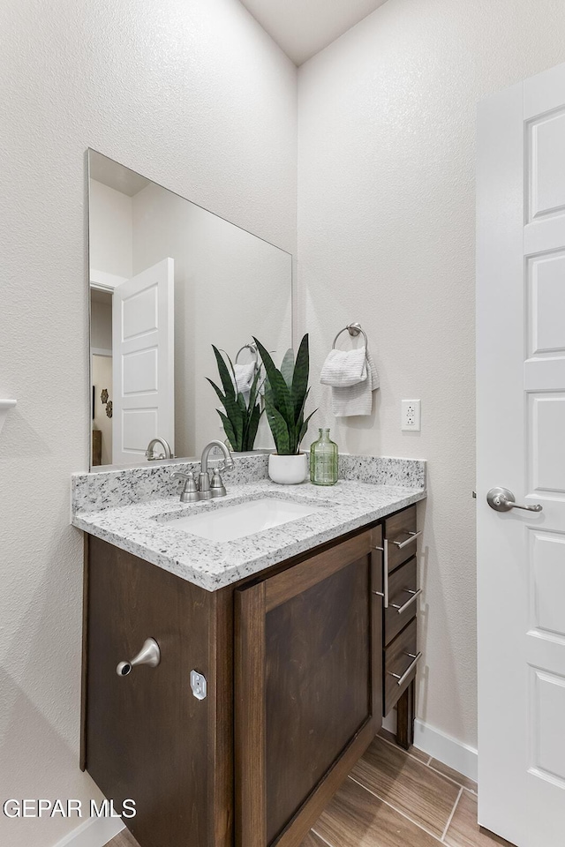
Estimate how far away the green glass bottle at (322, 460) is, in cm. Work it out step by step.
Edges: (324, 428), (323, 486)
Physical size ≈ 21.6 cm
Size in the image = sqrt((324 - 323)^2 + (486 - 428)^2) = 58 px
Focal length ≈ 420 px
Distance from the camera = focal length * physical size / size in the image = 420 * 21.6 / 58 = 156.4 cm
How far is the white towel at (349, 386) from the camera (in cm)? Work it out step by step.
Edges: (349, 349), (349, 417)
Physical size ≈ 25.8 cm
Size in the image = 417 - 349 = 68 px
Distance from the camera = focal length * physical size / size in the image = 420 * 25.8 / 68 = 159.4 cm
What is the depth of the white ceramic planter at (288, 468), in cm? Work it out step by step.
Edges: (268, 468), (308, 468)
Physical size ≈ 15.1 cm
Size in the image = 308 - 268 = 40 px
Distance from the camera = focal length * physical size / size in the image = 420 * 15.1 / 40 = 158.6 cm
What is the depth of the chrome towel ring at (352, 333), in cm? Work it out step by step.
Edges: (332, 342), (367, 342)
Physical size ≈ 13.8 cm
Size in the image = 367 - 332 = 35 px
Distance from the camera = focal length * physical size / size in the image = 420 * 13.8 / 35 = 165.6 cm
